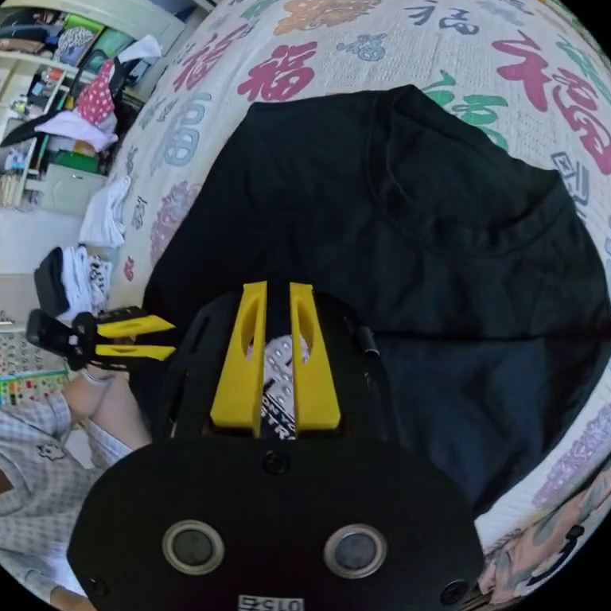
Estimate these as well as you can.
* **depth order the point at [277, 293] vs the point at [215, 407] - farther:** the point at [277, 293]
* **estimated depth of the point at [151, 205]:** 29.4 cm
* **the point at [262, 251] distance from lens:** 20.7 cm
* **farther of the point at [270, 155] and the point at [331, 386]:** the point at [270, 155]
